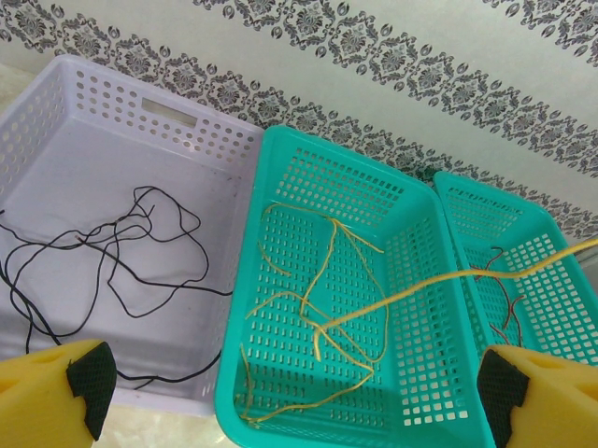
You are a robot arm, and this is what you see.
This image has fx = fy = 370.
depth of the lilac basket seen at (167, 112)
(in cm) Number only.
45.3
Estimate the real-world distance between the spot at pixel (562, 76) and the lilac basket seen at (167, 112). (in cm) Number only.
51.8
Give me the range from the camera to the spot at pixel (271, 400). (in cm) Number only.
36.9
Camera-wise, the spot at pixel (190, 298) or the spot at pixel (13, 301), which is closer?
spot at pixel (13, 301)
